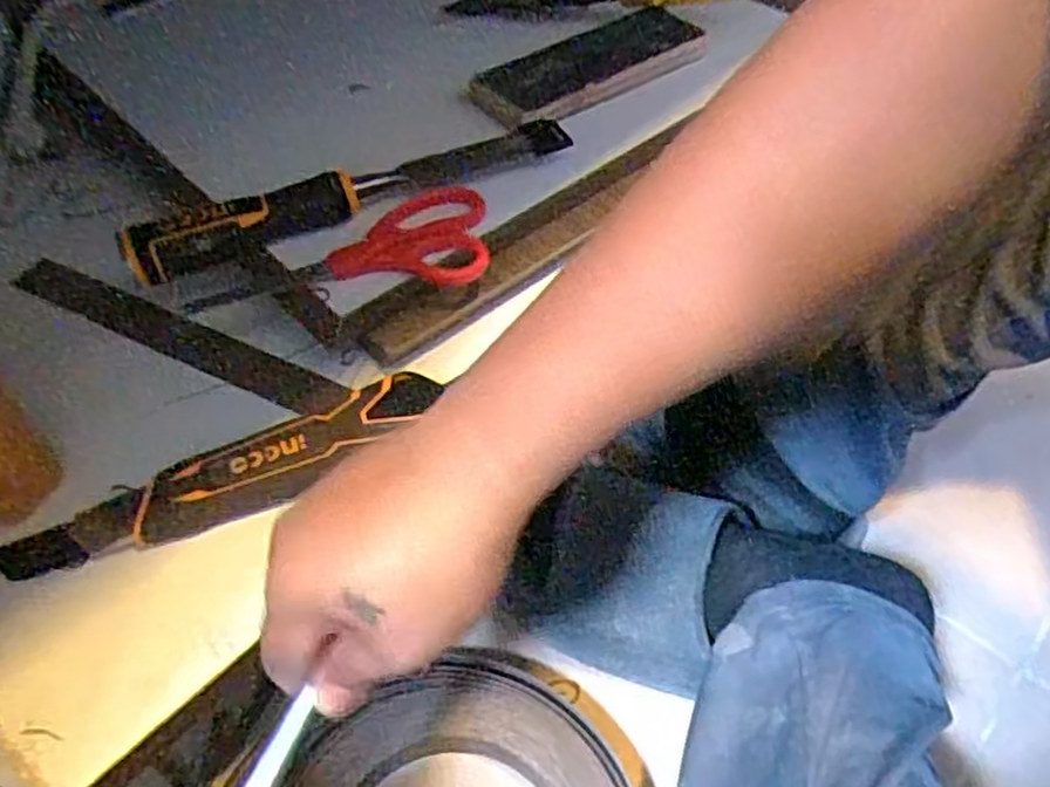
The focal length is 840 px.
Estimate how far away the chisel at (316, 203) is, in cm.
49.8
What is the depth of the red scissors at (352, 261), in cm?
47.9
